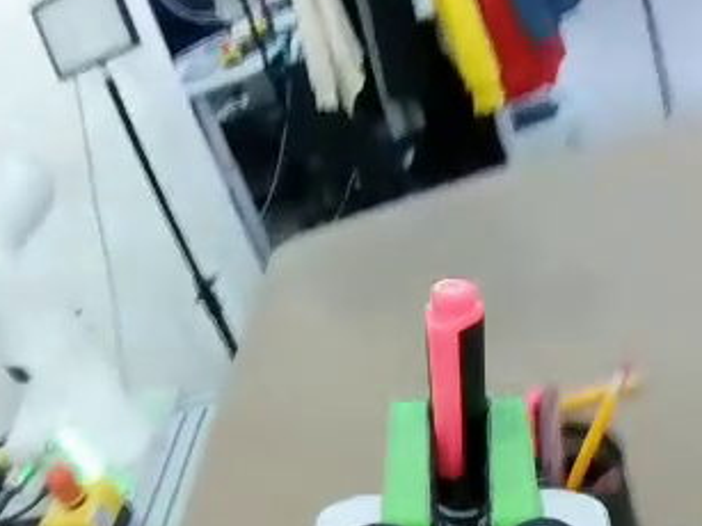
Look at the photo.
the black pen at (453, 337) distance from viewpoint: 12.9 centimeters
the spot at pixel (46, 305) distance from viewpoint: 93.6 centimeters
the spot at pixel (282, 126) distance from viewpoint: 361.3 centimeters
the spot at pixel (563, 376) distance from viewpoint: 64.3 centimeters
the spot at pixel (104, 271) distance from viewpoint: 183.5 centimeters
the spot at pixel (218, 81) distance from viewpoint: 297.8 centimeters
